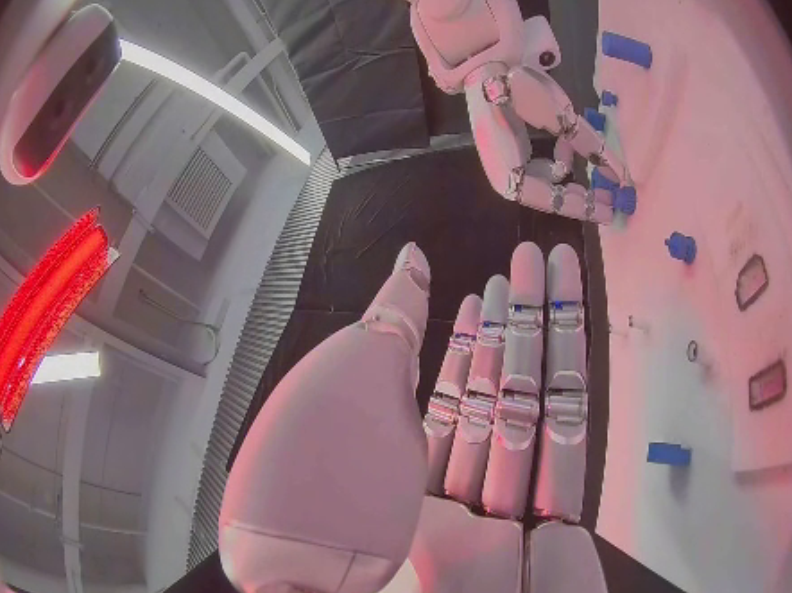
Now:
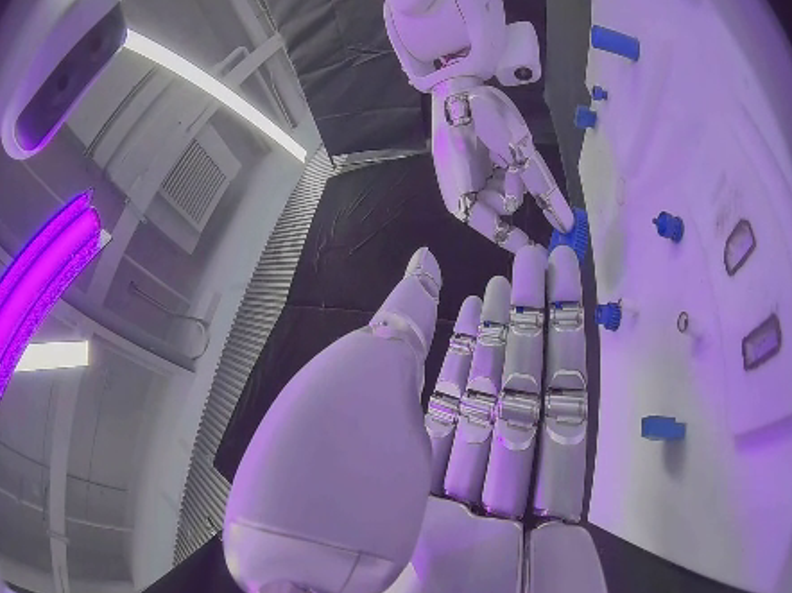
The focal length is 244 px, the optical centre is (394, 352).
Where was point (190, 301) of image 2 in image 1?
[200, 307]
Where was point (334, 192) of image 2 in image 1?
[339, 194]
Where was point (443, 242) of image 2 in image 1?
[447, 244]
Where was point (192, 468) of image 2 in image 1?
[205, 472]
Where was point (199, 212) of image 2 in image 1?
[206, 218]
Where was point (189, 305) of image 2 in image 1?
[198, 311]
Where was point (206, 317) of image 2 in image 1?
[216, 323]
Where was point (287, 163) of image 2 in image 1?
[292, 167]
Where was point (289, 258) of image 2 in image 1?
[297, 262]
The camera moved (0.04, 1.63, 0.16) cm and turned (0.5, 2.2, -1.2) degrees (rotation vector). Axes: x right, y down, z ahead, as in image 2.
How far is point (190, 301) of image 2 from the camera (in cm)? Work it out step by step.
Same point in image 1: (200, 307)
Lens distortion: too large to triangulate
Depth ~ 162.1 cm
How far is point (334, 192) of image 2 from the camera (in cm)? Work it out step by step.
Same point in image 1: (339, 194)
Lens distortion: too large to triangulate
Depth ~ 127.2 cm
